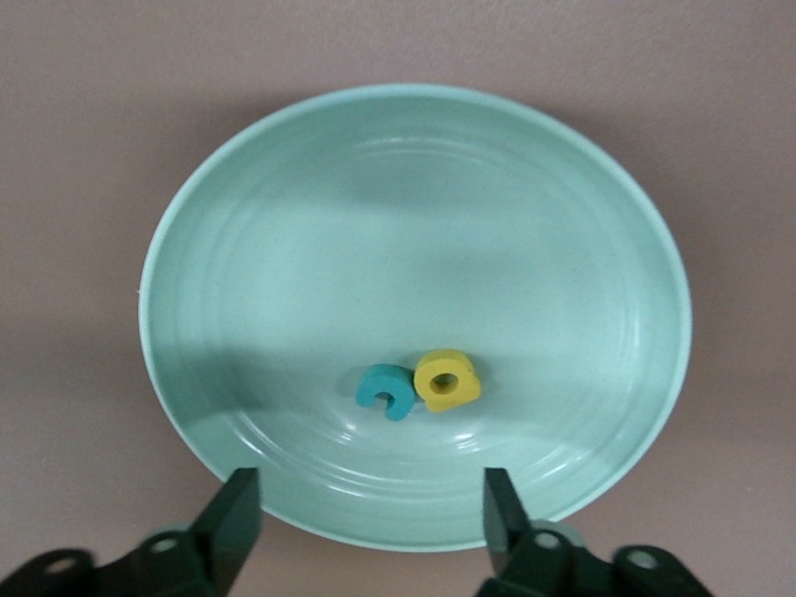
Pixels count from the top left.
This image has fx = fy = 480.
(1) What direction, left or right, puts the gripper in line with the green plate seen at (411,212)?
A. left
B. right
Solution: B.
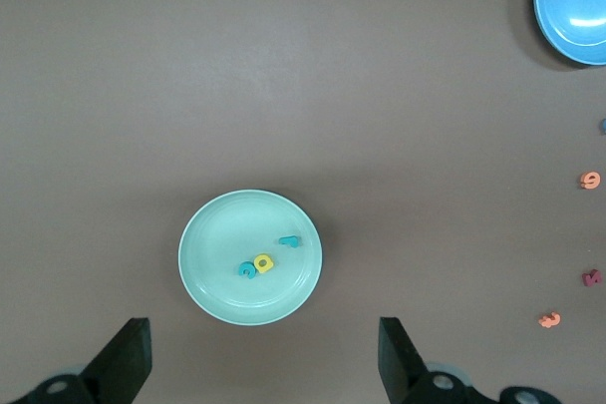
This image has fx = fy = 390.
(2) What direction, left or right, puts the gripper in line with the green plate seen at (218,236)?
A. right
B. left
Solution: B.
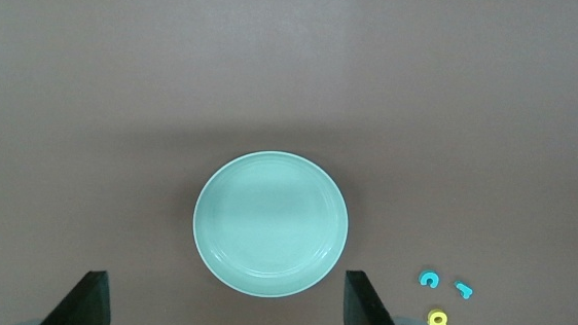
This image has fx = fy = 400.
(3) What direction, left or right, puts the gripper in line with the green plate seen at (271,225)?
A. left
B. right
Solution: B.
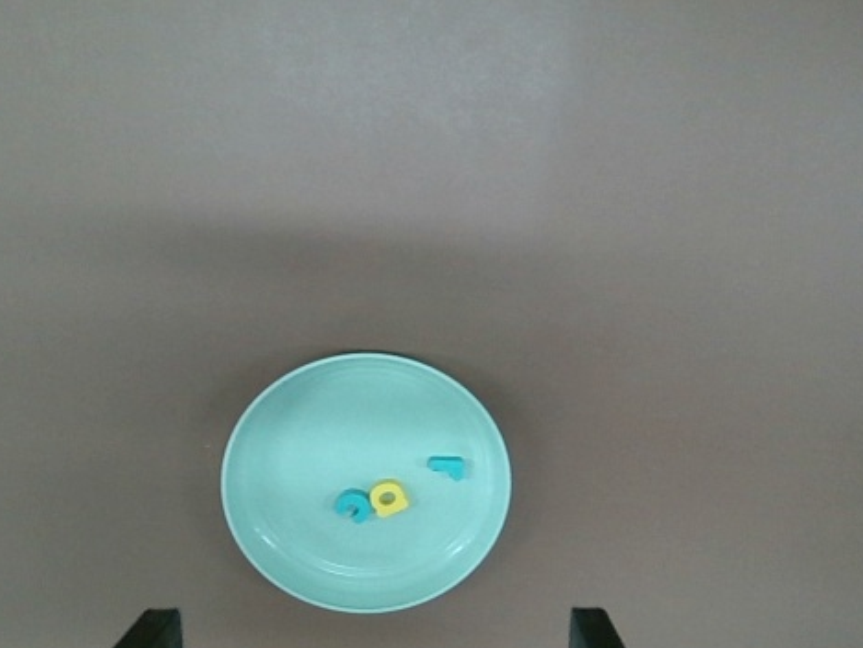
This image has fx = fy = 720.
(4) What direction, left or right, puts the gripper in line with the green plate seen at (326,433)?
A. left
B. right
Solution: A.
